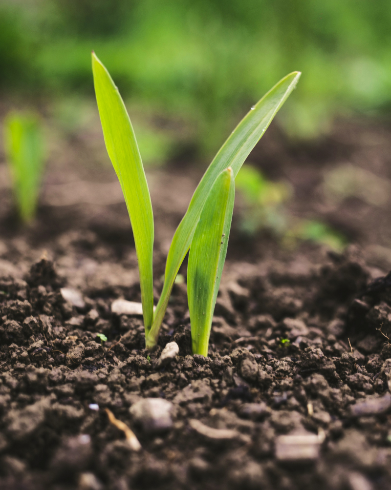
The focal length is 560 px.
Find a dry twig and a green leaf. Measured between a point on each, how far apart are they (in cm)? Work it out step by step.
Dry twig: pixel (125, 430), depth ≈ 16.1 cm
Green leaf: pixel (127, 177), depth ≈ 17.6 cm
Difference across the image ≈ 7.4 cm
Depth difference = 17.6 - 16.1 = 1.5 cm
Straight-line distance = √(difference across the image² + depth difference²) = √(7.4² + 1.5²) = 7.6 cm
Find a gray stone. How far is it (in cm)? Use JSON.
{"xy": [152, 414], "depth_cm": 16.2}
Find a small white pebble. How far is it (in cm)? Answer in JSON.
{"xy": [126, 307], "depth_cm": 22.0}
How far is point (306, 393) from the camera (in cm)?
17.7
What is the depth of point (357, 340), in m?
0.209
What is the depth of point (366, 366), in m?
0.192
